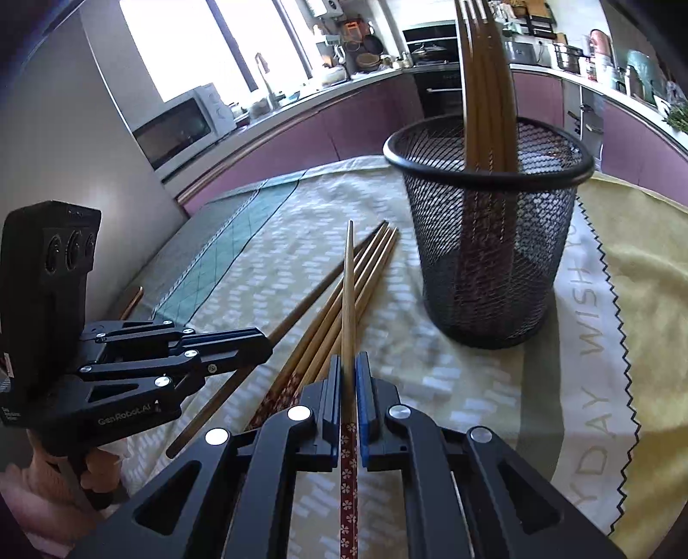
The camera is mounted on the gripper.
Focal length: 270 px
<question>Point (441, 264) or point (278, 223), farther from camera?</question>
<answer>point (278, 223)</answer>
<question>How far does point (487, 319) sit from point (350, 148) (inches)? Number only.</question>
<answer>49.6</answer>
<question>Farther one, point (252, 186) or point (136, 375)?</question>
<answer>point (252, 186)</answer>
<question>how far away is point (487, 319) from the camera in this shot
I need it in inches. Number only.</question>
<answer>4.4</answer>
<question>Estimate the extra distance from the camera to point (350, 148) compared with point (317, 256). I need it in inches. Number only.</question>
<answer>36.1</answer>
<question>Compute the norm of the vector from point (317, 256) to point (252, 186). I need it in inches. Number only.</question>
<answer>11.2</answer>
